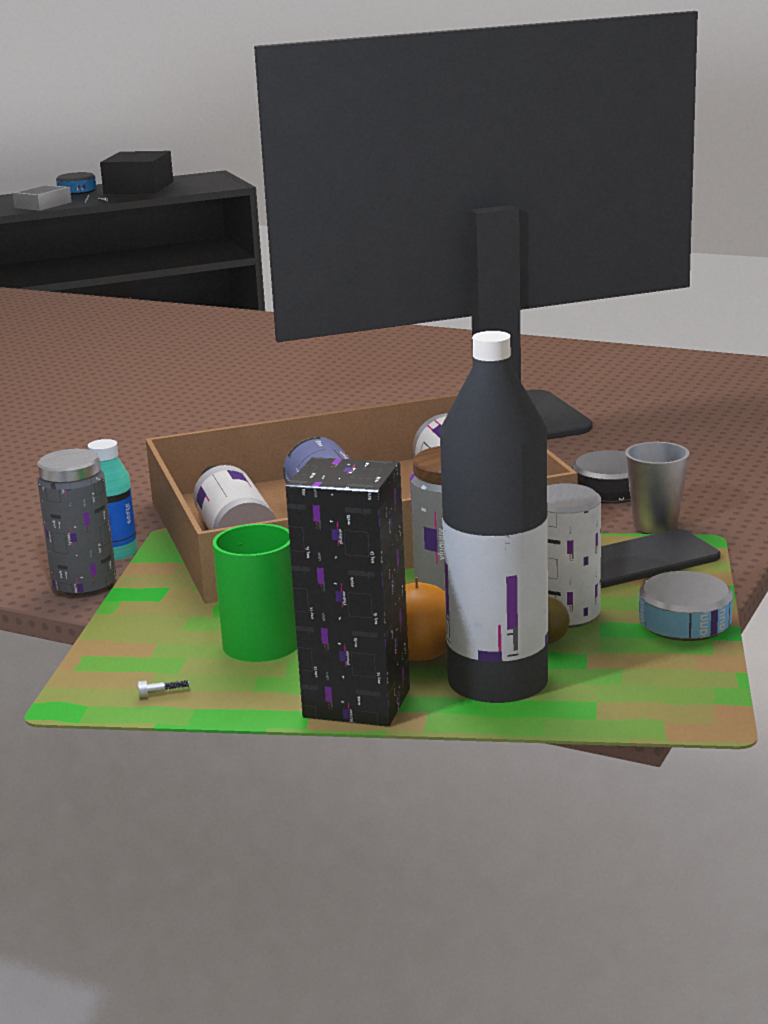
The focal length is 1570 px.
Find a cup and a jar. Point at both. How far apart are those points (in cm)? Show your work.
Cup: pixel (656, 484), depth: about 163.0 cm
Jar: pixel (76, 521), depth: about 154.3 cm
Offset across the image: about 58.6 cm
Depth offset = 163.0 - 154.3 = 8.7 cm
Total distance = sqrt(offset across the image^2 + depth offset^2) = sqrt(58.6^2 + 8.7^2) = 59.2 cm
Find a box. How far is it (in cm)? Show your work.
Location: (349, 589)
Edges: (342, 459), (353, 722)
Apparent size = sqrt((353 - 342)^2 + (722 - 459)^2) = 263 px
Actual size: about 22.2 cm
Depth = focal length * actual size / apparent size = 1570 * 22.2 / 263 = 132.5 cm
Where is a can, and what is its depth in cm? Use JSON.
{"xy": [604, 475], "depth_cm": 173.6}
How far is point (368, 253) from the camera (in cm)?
187.5
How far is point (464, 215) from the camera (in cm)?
189.7
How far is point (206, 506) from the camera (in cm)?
165.5
